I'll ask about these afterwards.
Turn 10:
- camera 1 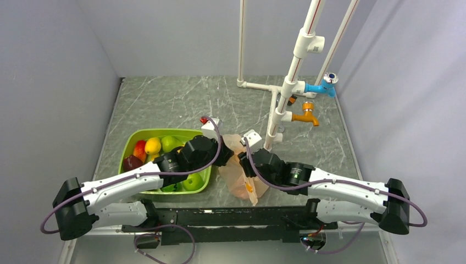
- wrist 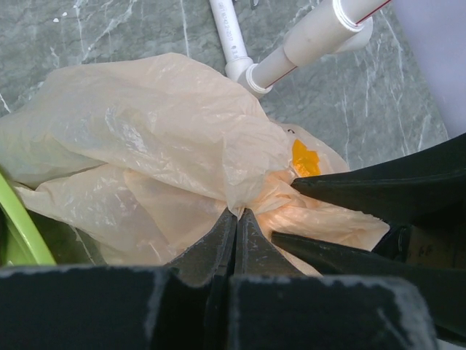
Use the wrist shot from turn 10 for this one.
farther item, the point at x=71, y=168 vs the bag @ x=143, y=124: The point at x=71, y=168.
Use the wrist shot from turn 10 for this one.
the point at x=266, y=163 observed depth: 14.7 centimeters.
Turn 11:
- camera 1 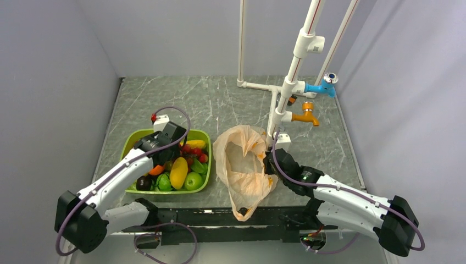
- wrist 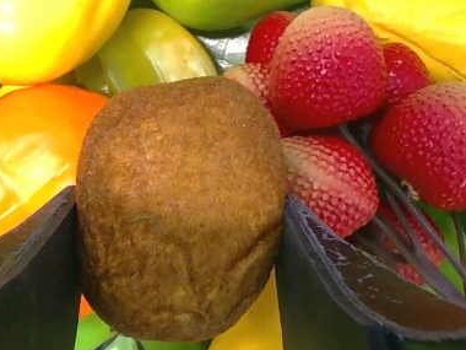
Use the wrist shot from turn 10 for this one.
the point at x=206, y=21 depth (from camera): 37.1 centimeters.
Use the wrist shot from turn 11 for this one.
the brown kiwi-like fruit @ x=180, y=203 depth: 11.7 centimeters.
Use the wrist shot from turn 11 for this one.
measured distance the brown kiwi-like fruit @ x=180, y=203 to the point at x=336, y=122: 6.9 centimeters.
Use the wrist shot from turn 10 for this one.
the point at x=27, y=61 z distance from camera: 28.7 centimeters.
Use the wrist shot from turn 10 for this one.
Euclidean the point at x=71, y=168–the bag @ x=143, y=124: 7.0 centimeters.
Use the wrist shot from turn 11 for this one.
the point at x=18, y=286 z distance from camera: 8.5 centimeters.
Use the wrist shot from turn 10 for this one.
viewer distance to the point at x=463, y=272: 9.8 centimeters.
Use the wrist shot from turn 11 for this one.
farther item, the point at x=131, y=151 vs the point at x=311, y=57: The point at x=311, y=57.
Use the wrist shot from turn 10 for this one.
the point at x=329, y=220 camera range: 18.4 centimeters.
